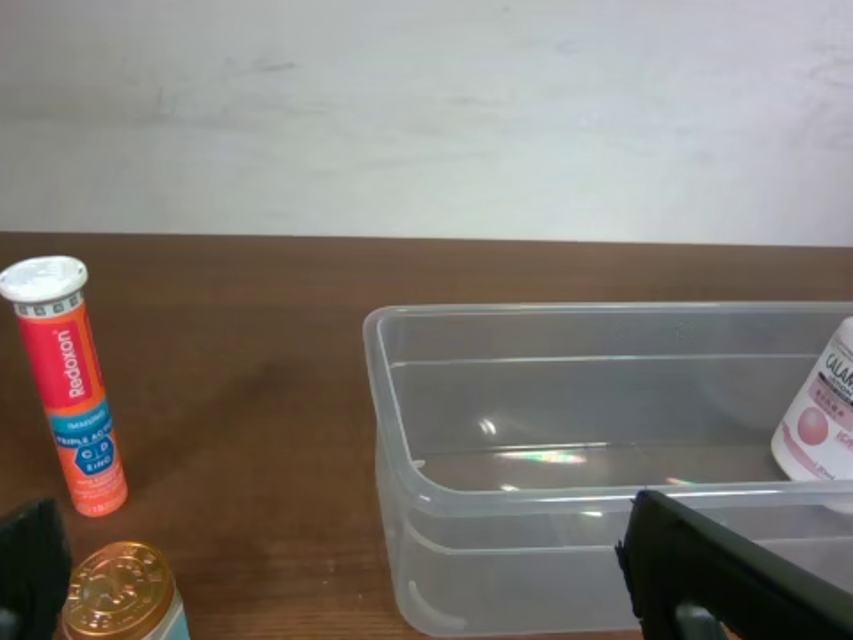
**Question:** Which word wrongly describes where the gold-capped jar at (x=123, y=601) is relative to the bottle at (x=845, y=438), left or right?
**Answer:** right

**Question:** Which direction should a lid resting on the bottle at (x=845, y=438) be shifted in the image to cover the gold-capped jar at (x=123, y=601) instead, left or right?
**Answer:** left

